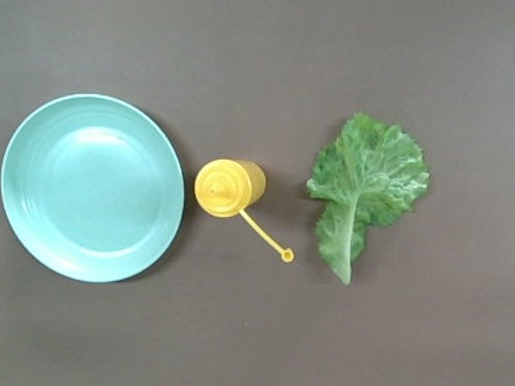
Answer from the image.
State which way the green lettuce leaf at x=369, y=175 must move sideways for it to be horizontally centred in the photo. left
Seen from the wrist camera, is moving the yellow squeeze bottle at x=228, y=186 toward the plate at x=91, y=182 a move to the right or to the left? left
Is the plate at x=91, y=182 more than 8 centimeters in width? Write 1 for yes and 0 for no. 1
